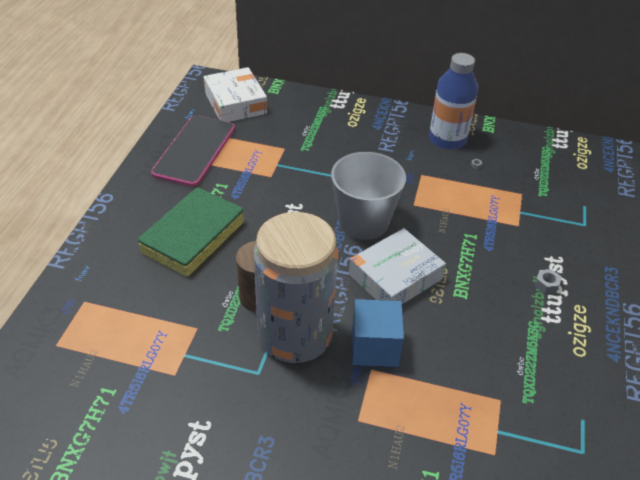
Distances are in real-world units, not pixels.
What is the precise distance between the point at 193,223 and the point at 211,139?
0.614ft

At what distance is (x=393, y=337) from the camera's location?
0.736 meters

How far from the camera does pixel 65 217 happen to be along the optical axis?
1.817 m

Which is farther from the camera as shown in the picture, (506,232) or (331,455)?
(506,232)

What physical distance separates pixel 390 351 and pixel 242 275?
177 millimetres

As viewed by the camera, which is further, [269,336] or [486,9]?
[486,9]

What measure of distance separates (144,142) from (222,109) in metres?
0.120

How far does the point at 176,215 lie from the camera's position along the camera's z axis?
887mm

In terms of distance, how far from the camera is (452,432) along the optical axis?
717 mm

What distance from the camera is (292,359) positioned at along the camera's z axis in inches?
29.85

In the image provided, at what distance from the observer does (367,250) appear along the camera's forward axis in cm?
85.0

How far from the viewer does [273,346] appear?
0.753m

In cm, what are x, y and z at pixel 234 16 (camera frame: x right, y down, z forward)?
(-30.0, -78.5, 255.2)

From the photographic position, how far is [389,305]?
0.765m

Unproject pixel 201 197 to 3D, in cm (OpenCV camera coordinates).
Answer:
(-14.9, -5.3, 91.2)

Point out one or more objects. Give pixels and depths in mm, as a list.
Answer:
- nut (546,285): 840 mm

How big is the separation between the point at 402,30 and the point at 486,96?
0.199 meters
